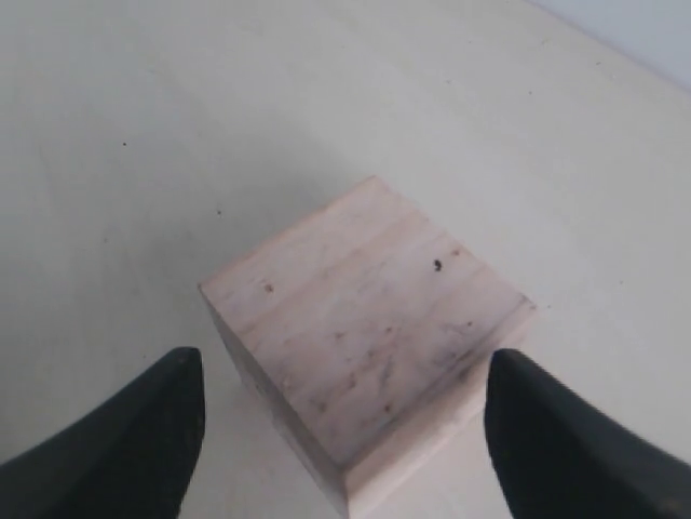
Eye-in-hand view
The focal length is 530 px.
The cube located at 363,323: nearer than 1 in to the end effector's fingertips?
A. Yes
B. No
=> A.
